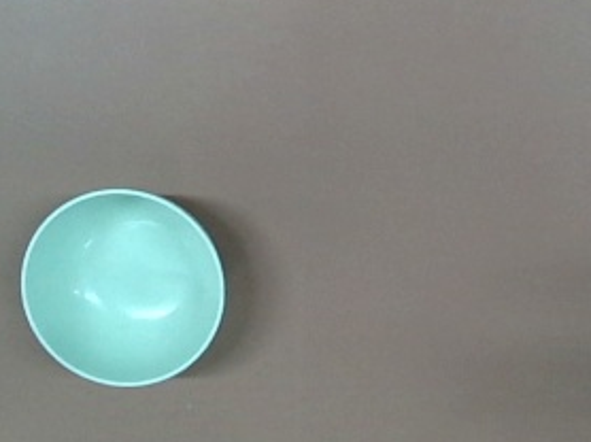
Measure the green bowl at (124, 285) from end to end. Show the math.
True size ≈ 13.8 cm
Opposite edges: (20, 287), (226, 287)
Size in pixels = 226 - 20 = 206 px
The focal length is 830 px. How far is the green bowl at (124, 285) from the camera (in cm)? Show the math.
Distance from the camera = focal length × true size / size in pixels = 830 × 13.8 / 206 = 55.6 cm
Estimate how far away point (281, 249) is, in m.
0.60
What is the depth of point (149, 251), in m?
0.59
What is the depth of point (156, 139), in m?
0.59
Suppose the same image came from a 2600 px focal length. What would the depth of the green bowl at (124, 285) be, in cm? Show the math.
Distance from the camera = focal length × true size / size in pixels = 2600 × 13.8 / 206 = 174.2 cm
